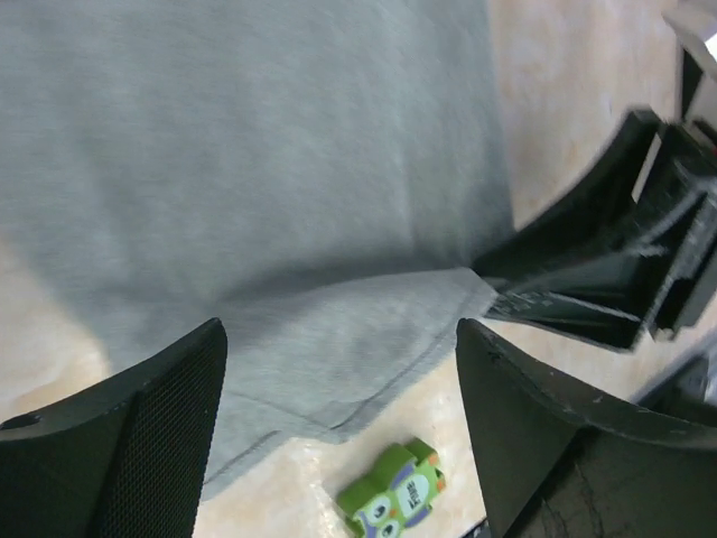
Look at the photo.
the spot at pixel (227, 460) camera distance (inches) = 9.6
the spot at pixel (447, 485) z-depth (inches) = 14.2
the spot at pixel (227, 460) → the spot at pixel (282, 432) length (inches) = 1.2
how much farther the spot at pixel (282, 432) is than the spot at pixel (91, 363) (inches) = 2.5
the spot at pixel (312, 22) camera range (inches) = 8.6
camera-to-spot at pixel (195, 428) distance (inches) = 4.5
the spot at pixel (504, 71) camera distance (inches) = 11.8
